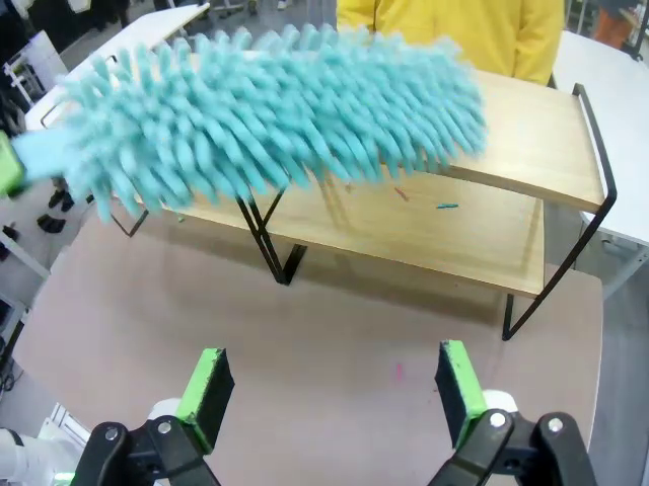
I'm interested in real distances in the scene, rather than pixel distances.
Q1. how far is it the point at (344, 307) to the point at (155, 128)
A1. 19.4 inches

Q2. how far is it the point at (80, 252) to the point at (194, 168)
A2. 31.5 inches

Q3. how far is it the point at (146, 249) to the point at (611, 311)
A3. 65.7 inches

Q4. The point at (80, 252) vs the point at (344, 307): is the first one farther from the camera? Yes or no?
A4. Yes

